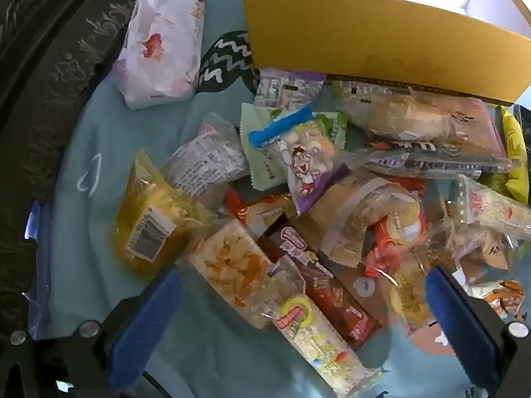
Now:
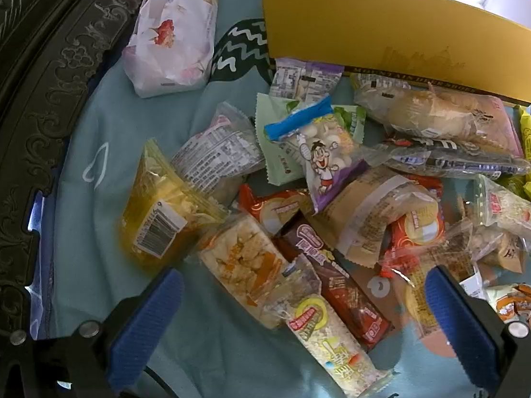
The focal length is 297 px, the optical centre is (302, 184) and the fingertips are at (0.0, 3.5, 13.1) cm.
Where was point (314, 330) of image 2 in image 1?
[300, 328]
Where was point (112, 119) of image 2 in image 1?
[105, 130]
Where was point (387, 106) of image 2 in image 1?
[367, 111]
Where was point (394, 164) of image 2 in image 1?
[374, 167]
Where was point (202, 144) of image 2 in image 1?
[190, 152]
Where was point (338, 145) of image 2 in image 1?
[320, 150]
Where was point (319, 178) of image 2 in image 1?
[300, 182]
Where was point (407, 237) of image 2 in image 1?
[390, 238]
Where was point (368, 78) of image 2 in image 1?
[349, 85]
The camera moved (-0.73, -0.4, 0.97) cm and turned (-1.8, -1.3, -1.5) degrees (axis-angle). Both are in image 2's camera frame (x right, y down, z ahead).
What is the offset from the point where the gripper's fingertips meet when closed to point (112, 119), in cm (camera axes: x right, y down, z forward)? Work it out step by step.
Match in image 1: (105, 130)
Lens distortion: too large to triangulate
Depth by eye ≈ 26.2 cm
Right of the camera ≈ -20.1 cm
Down from the camera ≈ -6.9 cm
From the fingertips = (right, down, depth) − fingertips = (-20.1, -6.9, 26.2) − (0.0, 3.5, 13.1) = (-20.1, -10.4, 13.1) cm
Would the fingertips close on that exact spot? no
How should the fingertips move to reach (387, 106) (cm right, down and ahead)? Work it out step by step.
Match in image 1: (367, 111)
Lens distortion: too large to triangulate
Depth by eye ≈ 23.3 cm
Right of the camera ≈ 7.1 cm
Down from the camera ≈ -6.5 cm
From the fingertips = (right, down, depth) − fingertips = (7.1, -6.5, 23.3) − (0.0, 3.5, 13.1) = (7.1, -10.0, 10.2) cm
Would the fingertips close on that exact spot? no
